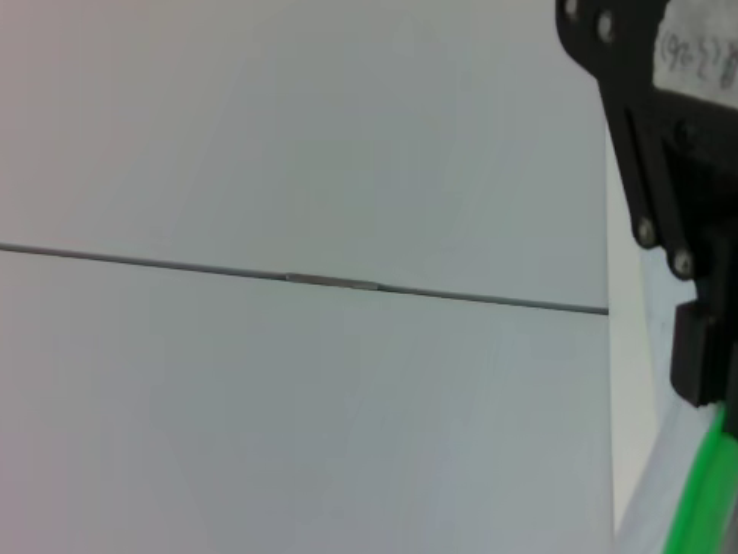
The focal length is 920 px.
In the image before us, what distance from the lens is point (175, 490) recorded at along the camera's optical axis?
1.341ft

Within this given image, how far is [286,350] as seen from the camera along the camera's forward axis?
1.424 ft

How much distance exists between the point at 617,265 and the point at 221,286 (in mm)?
193

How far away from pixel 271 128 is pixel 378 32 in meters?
0.078

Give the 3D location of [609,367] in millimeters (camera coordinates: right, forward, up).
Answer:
(116, 453, -44)

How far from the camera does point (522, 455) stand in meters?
0.437

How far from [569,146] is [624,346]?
0.109 meters

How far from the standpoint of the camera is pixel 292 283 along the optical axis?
17.43 inches

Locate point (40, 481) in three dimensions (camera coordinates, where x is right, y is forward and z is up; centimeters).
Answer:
(-14.4, 40.1, -9.0)

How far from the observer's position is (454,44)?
49.1 cm

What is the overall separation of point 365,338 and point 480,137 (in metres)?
0.121

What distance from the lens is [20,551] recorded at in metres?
0.391

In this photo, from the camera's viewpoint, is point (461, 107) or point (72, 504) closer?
point (72, 504)

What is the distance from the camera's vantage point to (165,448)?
1.356ft

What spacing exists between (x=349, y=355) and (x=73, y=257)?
0.451 feet

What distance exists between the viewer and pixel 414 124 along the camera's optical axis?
47.5 cm

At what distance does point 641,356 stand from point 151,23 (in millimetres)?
288

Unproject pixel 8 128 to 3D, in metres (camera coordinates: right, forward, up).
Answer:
(-0.173, 0.444, 0.071)

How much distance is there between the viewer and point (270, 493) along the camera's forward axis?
415mm
